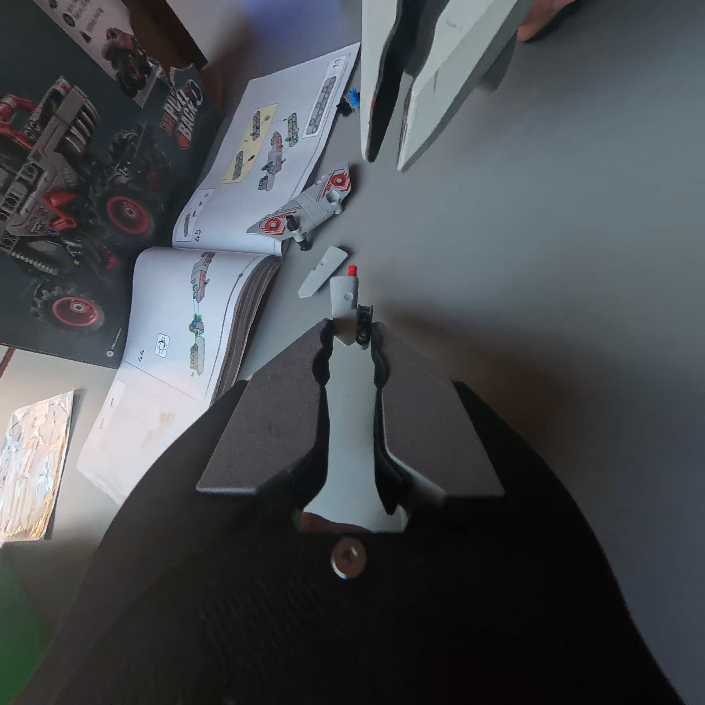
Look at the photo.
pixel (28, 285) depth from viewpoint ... 0.192 m
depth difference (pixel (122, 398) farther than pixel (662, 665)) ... 0.140 m
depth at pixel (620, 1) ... 0.160 m
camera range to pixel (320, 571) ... 0.048 m
